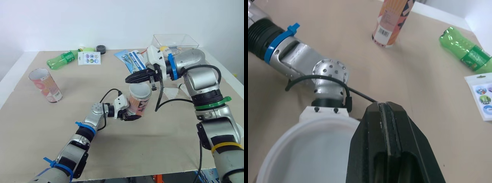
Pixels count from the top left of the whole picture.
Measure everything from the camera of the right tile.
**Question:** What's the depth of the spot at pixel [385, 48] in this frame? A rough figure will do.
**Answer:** 41 centimetres.

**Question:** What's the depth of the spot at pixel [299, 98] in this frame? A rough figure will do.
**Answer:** 27 centimetres.

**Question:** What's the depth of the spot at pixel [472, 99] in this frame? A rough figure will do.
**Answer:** 41 centimetres.

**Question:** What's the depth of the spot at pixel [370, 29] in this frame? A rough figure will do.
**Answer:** 44 centimetres.

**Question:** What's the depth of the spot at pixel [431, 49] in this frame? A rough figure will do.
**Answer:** 48 centimetres.

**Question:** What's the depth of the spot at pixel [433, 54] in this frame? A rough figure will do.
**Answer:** 47 centimetres.

